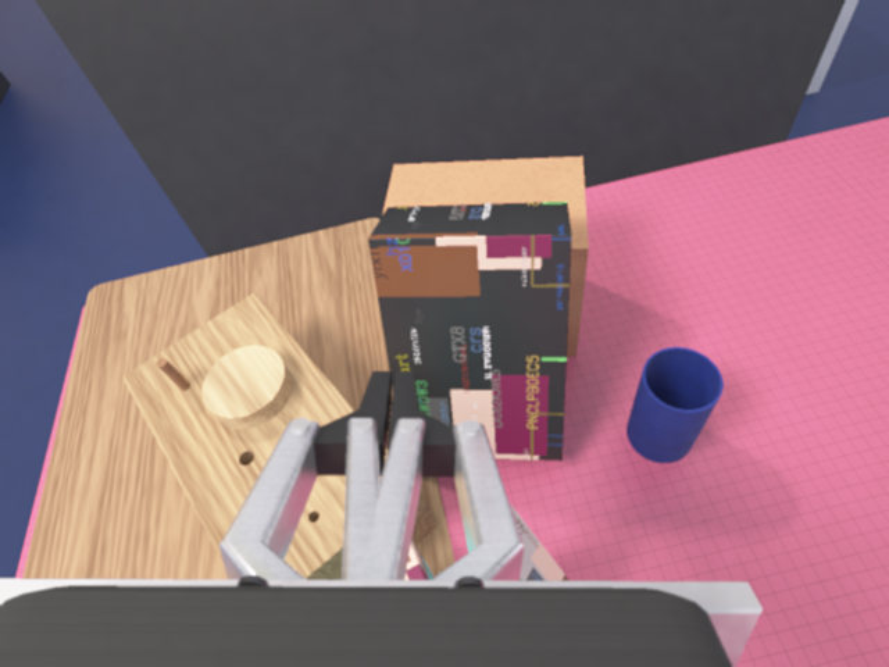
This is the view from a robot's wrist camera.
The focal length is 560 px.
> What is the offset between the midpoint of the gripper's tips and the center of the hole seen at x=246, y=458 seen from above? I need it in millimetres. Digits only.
123
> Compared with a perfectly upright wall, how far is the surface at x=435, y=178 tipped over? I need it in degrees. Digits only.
90
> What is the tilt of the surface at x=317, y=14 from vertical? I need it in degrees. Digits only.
0
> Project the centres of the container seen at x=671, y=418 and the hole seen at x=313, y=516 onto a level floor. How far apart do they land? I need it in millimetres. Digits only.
214
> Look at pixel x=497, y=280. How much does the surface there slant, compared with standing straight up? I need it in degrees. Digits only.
22
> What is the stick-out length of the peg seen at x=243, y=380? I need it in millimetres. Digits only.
14
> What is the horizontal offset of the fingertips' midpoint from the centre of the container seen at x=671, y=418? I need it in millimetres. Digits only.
153
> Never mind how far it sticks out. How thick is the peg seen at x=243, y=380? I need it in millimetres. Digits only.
49
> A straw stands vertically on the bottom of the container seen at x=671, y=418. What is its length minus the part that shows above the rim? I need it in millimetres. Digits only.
68
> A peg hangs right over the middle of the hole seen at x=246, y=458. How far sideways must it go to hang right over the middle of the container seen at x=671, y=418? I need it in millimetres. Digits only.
249
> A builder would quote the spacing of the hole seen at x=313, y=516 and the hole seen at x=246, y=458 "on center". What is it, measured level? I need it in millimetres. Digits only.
56
